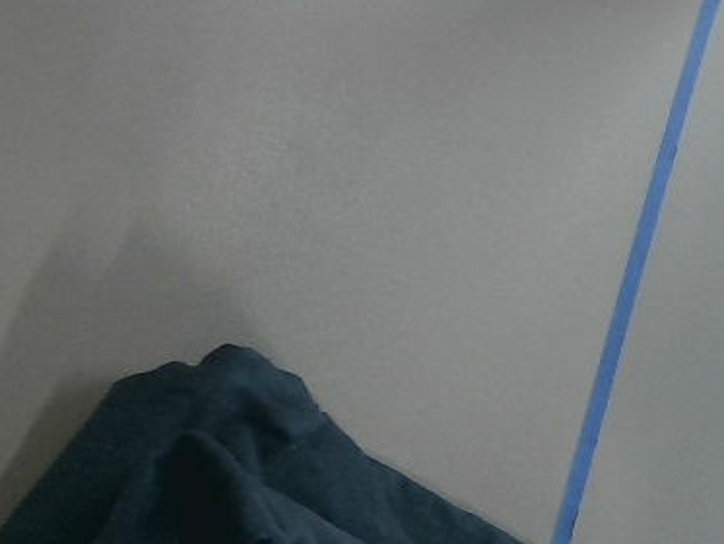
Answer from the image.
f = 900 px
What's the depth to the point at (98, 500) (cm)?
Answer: 22.8
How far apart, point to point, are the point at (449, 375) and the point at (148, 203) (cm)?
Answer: 12.1
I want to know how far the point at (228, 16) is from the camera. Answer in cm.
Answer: 26.4
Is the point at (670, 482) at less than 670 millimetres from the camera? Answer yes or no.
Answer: Yes.
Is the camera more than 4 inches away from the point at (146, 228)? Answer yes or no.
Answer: Yes.
